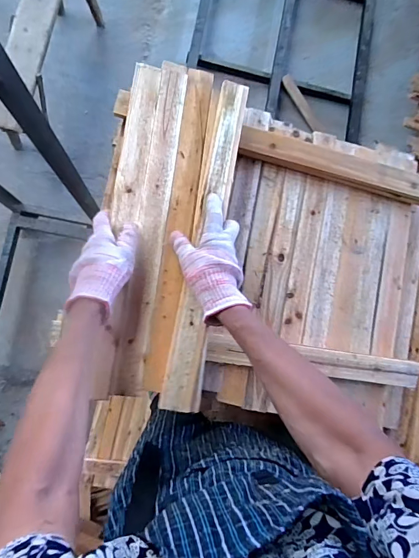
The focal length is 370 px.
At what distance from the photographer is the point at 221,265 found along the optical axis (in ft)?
1.581

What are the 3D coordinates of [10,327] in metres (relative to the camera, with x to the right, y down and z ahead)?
(-0.971, 0.237, 1.753)

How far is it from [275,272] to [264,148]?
0.214 metres

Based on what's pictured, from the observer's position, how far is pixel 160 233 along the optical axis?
0.538m

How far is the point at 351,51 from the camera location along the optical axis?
2067mm

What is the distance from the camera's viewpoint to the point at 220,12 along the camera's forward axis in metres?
2.025

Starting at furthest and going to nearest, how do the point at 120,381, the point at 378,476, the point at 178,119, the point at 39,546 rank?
the point at 178,119 → the point at 120,381 → the point at 378,476 → the point at 39,546

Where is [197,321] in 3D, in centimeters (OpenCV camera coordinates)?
(-1.8, 6.0, 52.2)

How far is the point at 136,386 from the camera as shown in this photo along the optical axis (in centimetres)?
51.2

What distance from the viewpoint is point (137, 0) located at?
200.6cm

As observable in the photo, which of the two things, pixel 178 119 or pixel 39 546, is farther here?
pixel 178 119

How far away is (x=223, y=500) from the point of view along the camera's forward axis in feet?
1.146

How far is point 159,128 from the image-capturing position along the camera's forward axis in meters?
0.552

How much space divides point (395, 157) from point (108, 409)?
1.165 m

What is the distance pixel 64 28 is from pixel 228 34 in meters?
0.913

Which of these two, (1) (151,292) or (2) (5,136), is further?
(2) (5,136)

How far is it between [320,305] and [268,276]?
0.343ft

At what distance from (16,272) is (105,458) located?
99.9 centimetres

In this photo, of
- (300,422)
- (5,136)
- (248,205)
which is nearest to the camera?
(300,422)

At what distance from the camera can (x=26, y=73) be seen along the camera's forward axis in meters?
1.414

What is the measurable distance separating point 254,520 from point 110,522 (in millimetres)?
322

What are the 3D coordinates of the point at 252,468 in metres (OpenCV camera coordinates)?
(0.055, 0.245, 0.493)

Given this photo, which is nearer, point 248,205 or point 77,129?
point 248,205
